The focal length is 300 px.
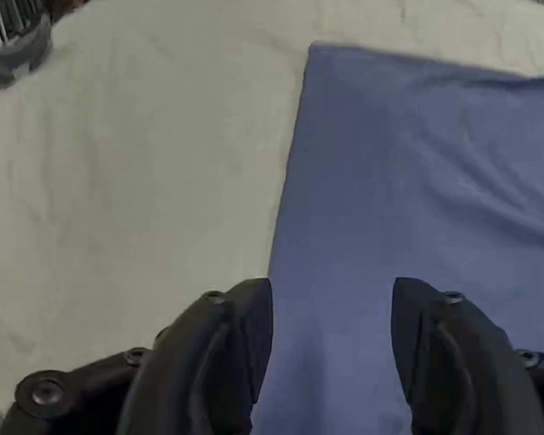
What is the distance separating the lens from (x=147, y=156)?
0.30 meters

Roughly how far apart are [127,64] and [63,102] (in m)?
0.12

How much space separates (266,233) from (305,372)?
0.367ft

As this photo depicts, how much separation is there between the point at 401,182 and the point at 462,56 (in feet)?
1.01

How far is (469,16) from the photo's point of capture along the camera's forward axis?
464 mm

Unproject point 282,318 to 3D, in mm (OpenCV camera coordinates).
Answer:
(6, 75, 216)

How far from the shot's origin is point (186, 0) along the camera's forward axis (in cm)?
56.3

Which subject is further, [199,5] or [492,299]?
[199,5]

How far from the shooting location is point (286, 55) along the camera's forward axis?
1.255 ft

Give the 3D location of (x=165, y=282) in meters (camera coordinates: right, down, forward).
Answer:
(-0.086, 0.054, 0.236)

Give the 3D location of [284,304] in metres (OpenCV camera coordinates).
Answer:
(0.008, 0.065, 0.221)

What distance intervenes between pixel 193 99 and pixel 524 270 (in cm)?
39.5

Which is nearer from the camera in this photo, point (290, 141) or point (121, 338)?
point (121, 338)

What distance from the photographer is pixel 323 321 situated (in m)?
0.21

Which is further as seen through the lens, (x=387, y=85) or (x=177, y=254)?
(x=387, y=85)

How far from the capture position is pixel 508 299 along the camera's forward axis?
0.19m

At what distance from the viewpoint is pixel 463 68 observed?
339mm

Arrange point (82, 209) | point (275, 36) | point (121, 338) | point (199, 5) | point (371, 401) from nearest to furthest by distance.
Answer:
point (371, 401)
point (121, 338)
point (82, 209)
point (275, 36)
point (199, 5)

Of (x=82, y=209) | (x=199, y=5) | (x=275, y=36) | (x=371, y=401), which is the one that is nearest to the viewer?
(x=371, y=401)

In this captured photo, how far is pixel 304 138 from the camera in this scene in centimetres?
29.3

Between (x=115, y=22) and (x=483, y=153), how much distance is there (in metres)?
0.73

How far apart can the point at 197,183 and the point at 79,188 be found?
0.451 feet

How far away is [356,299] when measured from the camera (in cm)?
21.7
